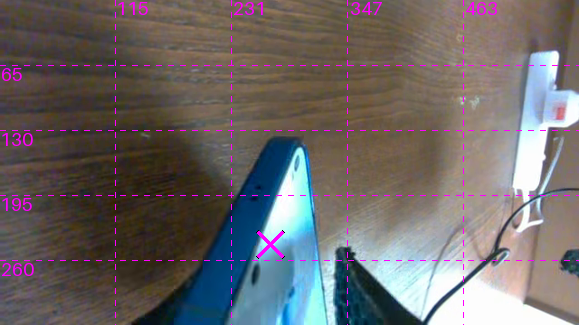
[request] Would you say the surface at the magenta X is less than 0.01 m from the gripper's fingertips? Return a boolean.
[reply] false
